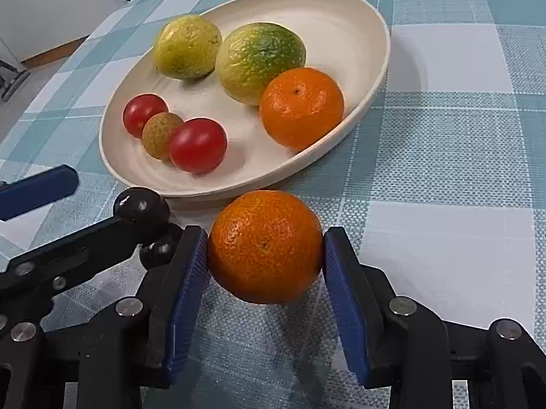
Q1. is the tomato at x=199, y=145 too wide for a gripper opening of 6.9cm? Return a boolean.
A1. false

Q2. Toward which side of the frame must the tomato at x=199, y=145 be moved to get to the cream oval plate at x=343, y=33? Say left or right.
A2. right

Q3. To be placed on the orange at x=265, y=244, does the cream oval plate at x=343, y=33 have to go down or up in the frame?
A3. down

Q4. In the picture, does the path from the orange at x=265, y=244 to the tomato at x=199, y=145 go down or up?
A4. up

Q5. Tell me whether the orange at x=265, y=244 has to head closer to the camera or farther from the camera to reach the tomato at x=199, y=145.
A5. farther

